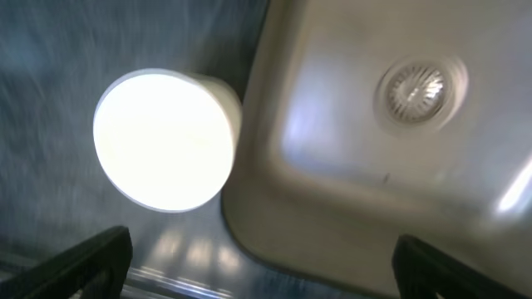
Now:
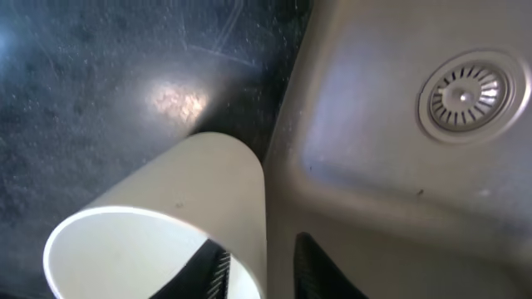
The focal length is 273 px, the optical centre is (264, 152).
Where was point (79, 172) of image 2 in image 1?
hidden
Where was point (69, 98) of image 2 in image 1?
[102, 59]
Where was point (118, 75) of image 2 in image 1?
[139, 40]
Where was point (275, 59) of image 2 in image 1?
[247, 27]
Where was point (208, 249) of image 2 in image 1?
on the gripper
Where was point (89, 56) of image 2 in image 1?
[120, 27]
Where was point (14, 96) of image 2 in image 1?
[61, 59]
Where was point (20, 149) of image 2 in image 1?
[58, 103]
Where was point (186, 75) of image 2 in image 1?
[187, 40]
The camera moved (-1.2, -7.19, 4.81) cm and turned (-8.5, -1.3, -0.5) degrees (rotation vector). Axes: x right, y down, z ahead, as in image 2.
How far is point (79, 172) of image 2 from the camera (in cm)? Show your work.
Same point in image 1: hidden, so can't triangulate
Depth by eye ~ 16.9 cm
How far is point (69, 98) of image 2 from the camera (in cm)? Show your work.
Same point in image 1: (102, 59)
Lens distortion: small
With the camera's turn undone = (102, 59) rotated by (8.5, 1.3, 0.5) degrees = (101, 11)
Parallax in y = 11 - 98 = -87 px
Pixels from centre = 11 - 152 = -141 px
Depth = (focal length * move down - pixels from centre * move ahead) / parallax = (273 * (-7.19) - (-141) * 4.81) / (-87) = (-1962.87 - (-678.21)) / (-87) = -1284.66 / (-87) = 14.8 cm
